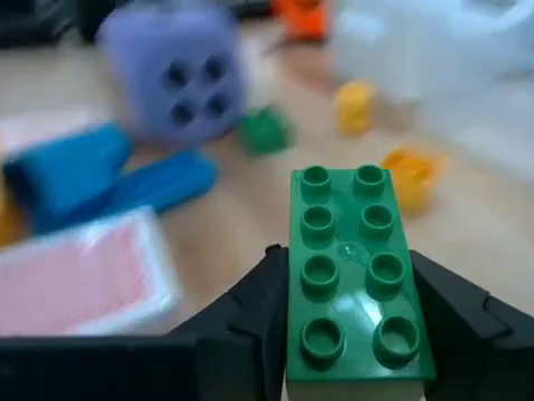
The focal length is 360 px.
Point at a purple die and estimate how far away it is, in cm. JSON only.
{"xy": [168, 45], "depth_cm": 22.5}
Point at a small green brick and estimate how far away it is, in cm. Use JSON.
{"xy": [358, 341], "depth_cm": 7.8}
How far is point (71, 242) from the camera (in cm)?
16.6
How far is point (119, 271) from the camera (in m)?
0.154
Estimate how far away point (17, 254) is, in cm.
15.9
